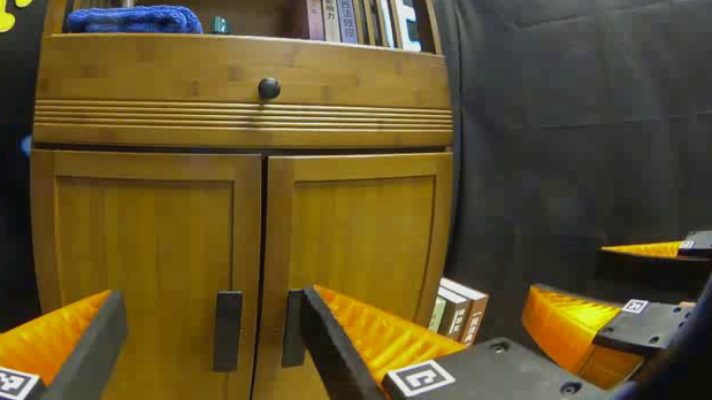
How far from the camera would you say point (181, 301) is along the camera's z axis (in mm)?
412

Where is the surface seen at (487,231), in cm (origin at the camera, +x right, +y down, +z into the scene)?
(47.0, 14.3, 124.6)

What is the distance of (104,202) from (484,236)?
3.855 feet

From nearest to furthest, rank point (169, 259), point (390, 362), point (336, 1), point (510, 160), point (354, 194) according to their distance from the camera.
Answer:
point (390, 362) < point (169, 259) < point (354, 194) < point (336, 1) < point (510, 160)

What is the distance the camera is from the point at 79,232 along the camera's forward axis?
0.339 m

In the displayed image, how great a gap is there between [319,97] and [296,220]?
0.176 meters

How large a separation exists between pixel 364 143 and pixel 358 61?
12.3 centimetres

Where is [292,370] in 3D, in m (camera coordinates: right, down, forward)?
(-0.065, 0.296, 0.506)

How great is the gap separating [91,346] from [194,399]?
488 mm

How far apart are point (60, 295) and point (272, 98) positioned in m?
0.390

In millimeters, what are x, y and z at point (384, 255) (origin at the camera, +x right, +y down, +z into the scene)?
(45, 90, 525)

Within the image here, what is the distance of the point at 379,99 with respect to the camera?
478mm

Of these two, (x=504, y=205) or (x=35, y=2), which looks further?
(x=504, y=205)

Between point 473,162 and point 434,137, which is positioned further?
point 473,162

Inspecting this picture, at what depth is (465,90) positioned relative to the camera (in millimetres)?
1335

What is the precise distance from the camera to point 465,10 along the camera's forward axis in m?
1.313

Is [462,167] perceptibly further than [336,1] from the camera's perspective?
Yes

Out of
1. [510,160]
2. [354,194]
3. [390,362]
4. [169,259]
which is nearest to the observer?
[390,362]

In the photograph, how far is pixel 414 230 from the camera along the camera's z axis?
0.538 m

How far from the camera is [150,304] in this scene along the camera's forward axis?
15.55 inches

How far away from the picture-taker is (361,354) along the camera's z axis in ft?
0.364

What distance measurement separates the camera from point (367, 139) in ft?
1.556

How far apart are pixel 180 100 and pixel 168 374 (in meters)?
0.432
